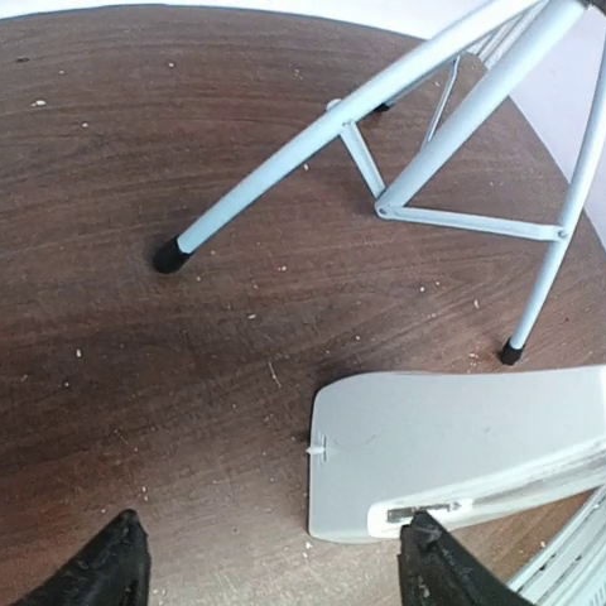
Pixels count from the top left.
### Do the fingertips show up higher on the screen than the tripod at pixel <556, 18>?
no

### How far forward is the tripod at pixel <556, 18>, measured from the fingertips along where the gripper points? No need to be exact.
15 cm

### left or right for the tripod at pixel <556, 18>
right

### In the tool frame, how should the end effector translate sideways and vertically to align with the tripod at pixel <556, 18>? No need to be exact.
right 15 cm, up 17 cm

